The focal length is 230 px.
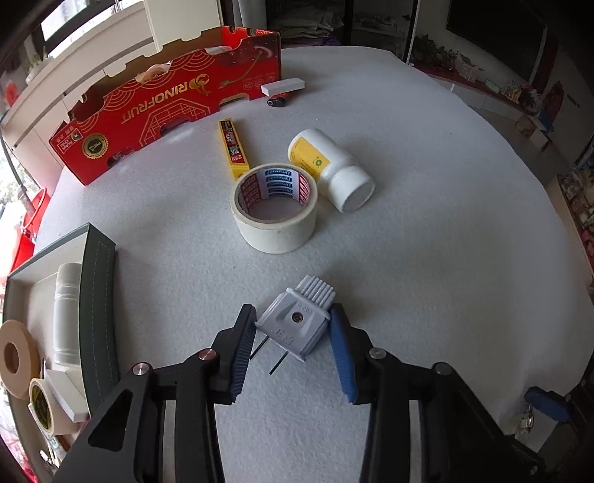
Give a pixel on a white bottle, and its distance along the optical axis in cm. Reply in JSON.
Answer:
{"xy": [330, 167], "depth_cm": 13.3}

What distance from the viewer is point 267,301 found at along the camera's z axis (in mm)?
131

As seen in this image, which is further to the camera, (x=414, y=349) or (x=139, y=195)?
(x=139, y=195)

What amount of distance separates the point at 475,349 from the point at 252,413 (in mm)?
150

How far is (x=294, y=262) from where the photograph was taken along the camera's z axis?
14.1 centimetres

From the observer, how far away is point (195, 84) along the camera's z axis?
0.183m

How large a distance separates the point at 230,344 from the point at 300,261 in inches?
2.82

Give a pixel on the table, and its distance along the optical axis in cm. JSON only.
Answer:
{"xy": [427, 242], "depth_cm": 14.5}

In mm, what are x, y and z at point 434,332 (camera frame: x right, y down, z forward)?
(90, 50, 118)

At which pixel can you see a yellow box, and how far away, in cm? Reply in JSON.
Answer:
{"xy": [234, 149], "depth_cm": 17.9}

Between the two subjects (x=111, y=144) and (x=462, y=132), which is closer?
(x=111, y=144)

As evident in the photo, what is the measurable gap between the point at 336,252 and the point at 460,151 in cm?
21.5

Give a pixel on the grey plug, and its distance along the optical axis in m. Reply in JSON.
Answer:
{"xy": [293, 327], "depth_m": 0.109}

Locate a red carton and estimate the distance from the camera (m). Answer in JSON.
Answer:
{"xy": [167, 104], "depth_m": 0.185}

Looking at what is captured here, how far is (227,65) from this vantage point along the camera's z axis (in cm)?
18.1

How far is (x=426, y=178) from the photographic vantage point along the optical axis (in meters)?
0.172

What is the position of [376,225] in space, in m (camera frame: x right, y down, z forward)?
(0.059, -0.019, 0.152)

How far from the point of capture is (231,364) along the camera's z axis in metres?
0.074

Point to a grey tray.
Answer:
(97, 308)

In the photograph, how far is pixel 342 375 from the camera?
0.080 meters

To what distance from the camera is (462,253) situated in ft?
0.459

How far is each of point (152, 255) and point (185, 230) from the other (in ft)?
0.104
